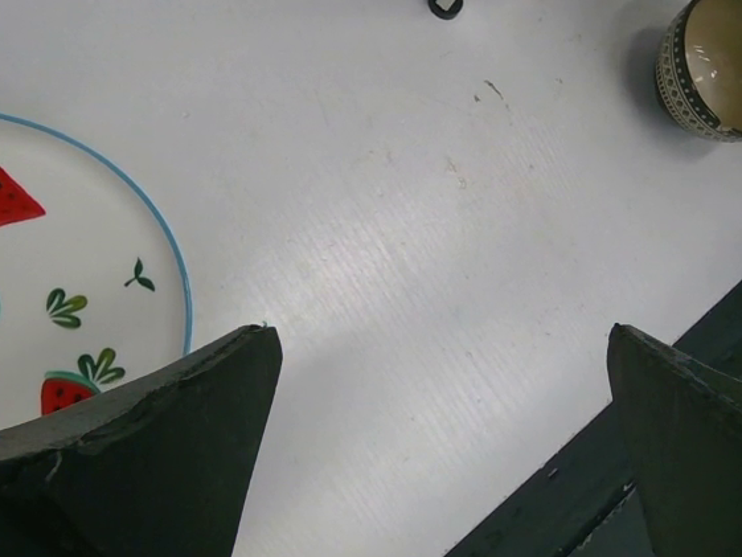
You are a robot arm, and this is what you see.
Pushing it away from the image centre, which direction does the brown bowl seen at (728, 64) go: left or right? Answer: Right.
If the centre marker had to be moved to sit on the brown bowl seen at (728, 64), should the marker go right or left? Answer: Right.
